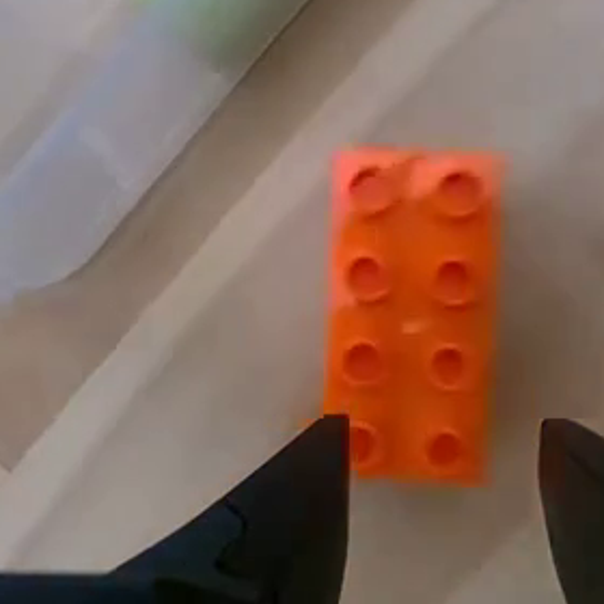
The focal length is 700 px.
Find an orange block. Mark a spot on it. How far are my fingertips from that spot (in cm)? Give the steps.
Where the fingertips would meet: pixel (429, 452), depth ≈ 11.0 cm
Orange block: pixel (410, 316), depth ≈ 13.2 cm
Forward = object depth − fingertip depth = 13.2 − 11.0 = 2.2 cm
Right of the fingertips ≈ -0.1 cm
Down from the fingertips ≈ -2.2 cm
Total distance = √(forward² + right² + down²) = √(2.2² + (-0.1)² + (-2.2)²) = 3.1 cm
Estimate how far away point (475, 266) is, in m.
0.131
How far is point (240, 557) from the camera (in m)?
0.064
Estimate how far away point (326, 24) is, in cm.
14.7
